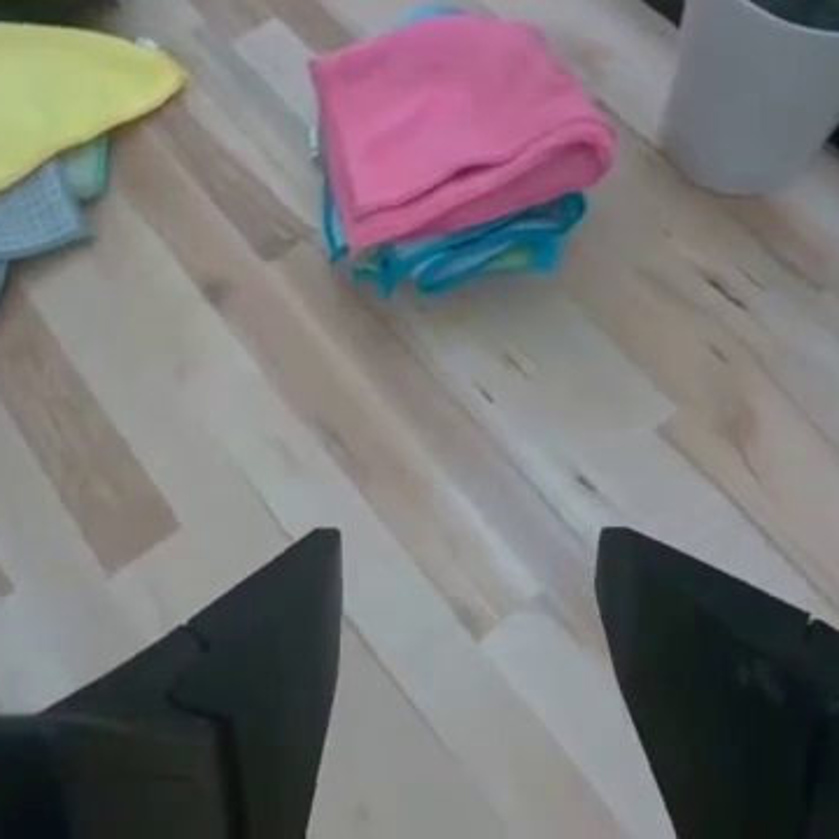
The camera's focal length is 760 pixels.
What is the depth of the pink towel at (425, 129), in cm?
43.0
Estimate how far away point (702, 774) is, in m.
0.08
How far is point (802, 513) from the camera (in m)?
0.41
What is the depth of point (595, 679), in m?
0.38
